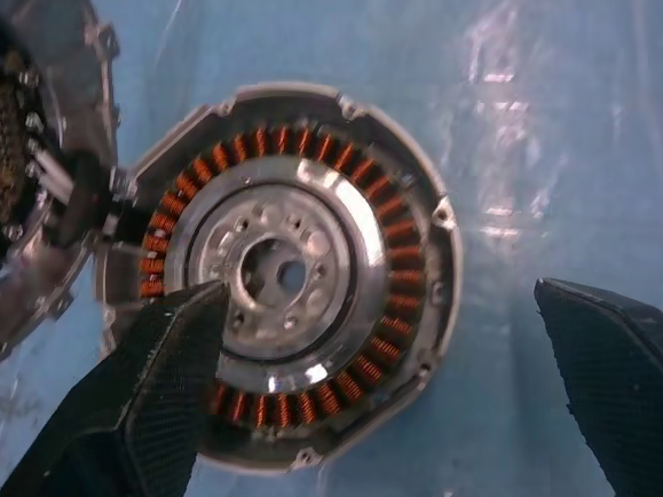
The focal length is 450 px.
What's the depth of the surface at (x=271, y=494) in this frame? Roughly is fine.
That's 5 in.
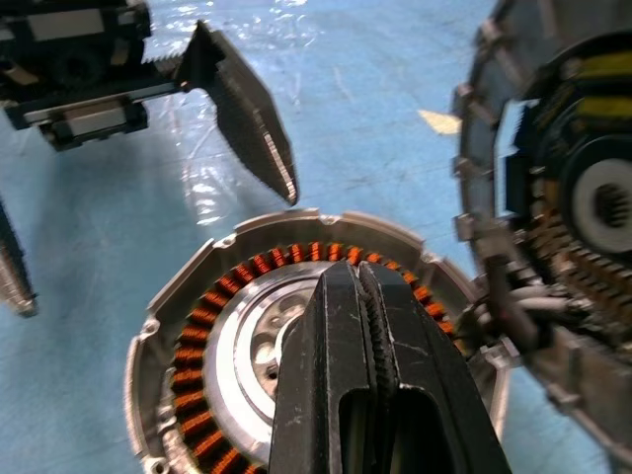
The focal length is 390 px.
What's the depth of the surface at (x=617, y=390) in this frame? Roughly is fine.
That's 3 in.
